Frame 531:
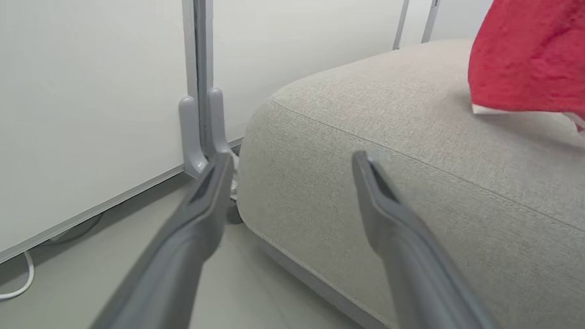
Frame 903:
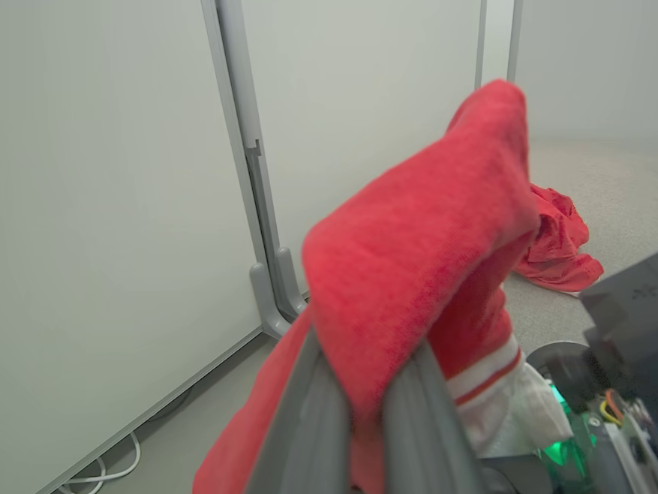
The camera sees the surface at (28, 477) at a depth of 61.0 cm.
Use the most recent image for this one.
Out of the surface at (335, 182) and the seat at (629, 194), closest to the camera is the seat at (629, 194).
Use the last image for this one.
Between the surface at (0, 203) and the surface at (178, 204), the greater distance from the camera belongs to the surface at (178, 204).
